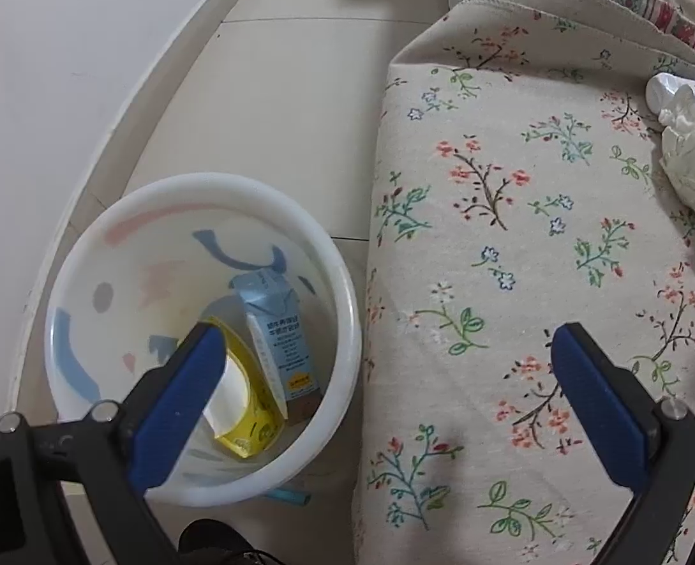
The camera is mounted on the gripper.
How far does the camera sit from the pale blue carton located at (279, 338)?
27.1 centimeters.

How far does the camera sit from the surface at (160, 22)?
58.1 centimeters.

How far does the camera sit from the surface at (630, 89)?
22.1 centimeters.

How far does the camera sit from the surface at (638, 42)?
18.5 centimeters.

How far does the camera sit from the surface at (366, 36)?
73.8 centimeters.

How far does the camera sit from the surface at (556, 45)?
20.5 centimeters.

